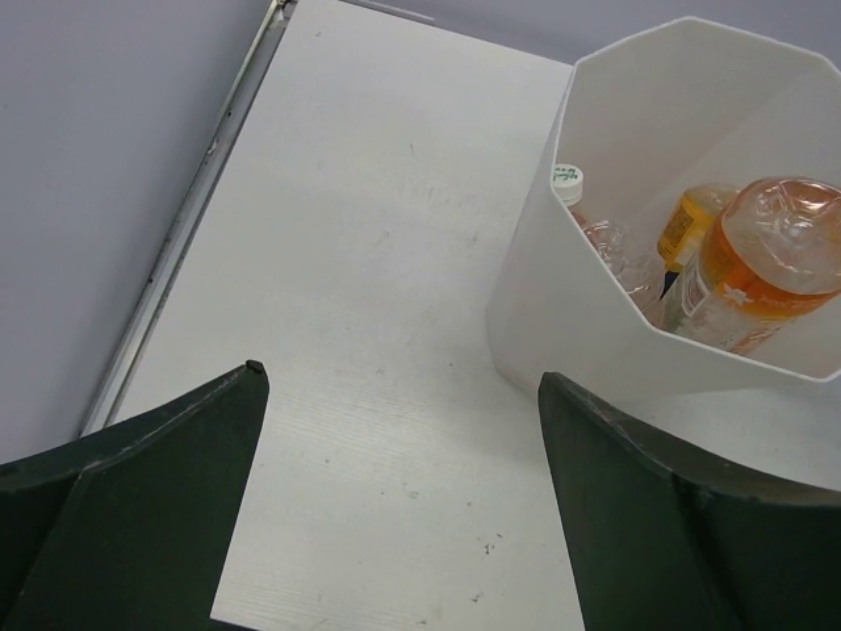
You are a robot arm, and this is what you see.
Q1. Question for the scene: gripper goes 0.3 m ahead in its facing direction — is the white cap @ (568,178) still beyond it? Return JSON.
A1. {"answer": false}

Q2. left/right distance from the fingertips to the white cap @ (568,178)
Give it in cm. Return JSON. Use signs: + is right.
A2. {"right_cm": 10.1}

